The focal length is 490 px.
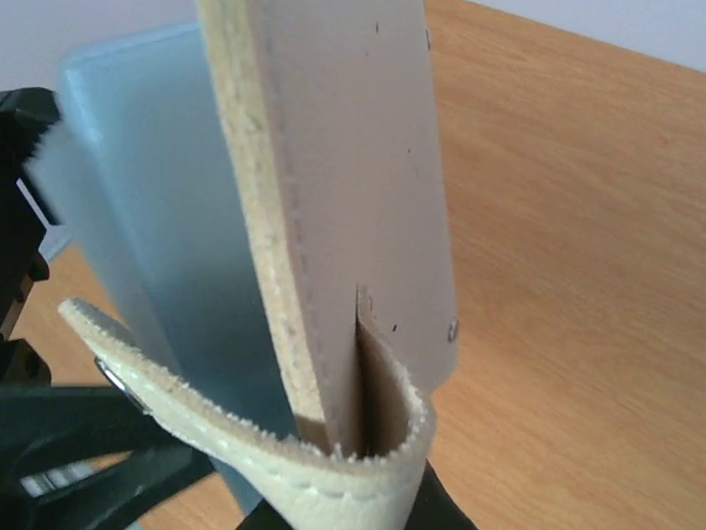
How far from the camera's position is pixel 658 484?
36.3 cm

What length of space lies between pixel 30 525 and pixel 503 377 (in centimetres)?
37.2

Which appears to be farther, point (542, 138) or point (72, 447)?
point (542, 138)

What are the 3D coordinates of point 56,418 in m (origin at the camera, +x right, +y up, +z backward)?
(-0.052, -0.027, -0.085)

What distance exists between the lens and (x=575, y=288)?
17.40 inches

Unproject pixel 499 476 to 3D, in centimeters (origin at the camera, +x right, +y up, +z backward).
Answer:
(11.5, -16.6, -38.4)

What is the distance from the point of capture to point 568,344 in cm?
42.1

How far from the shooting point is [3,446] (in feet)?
0.265

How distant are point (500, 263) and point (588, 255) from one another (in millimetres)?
81

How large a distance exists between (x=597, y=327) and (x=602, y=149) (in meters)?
0.197

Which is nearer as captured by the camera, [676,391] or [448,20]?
[676,391]

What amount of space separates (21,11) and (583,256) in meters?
0.596

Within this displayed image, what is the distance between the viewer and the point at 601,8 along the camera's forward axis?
1.781 feet

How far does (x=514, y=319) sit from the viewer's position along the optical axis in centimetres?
43.8

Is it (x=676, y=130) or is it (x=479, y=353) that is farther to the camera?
(x=676, y=130)

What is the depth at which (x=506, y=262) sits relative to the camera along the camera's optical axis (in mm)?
465

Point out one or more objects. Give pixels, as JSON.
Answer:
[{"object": "beige cover", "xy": [344, 185]}, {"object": "grey-blue sleeves", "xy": [145, 222]}]

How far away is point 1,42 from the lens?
0.473 metres
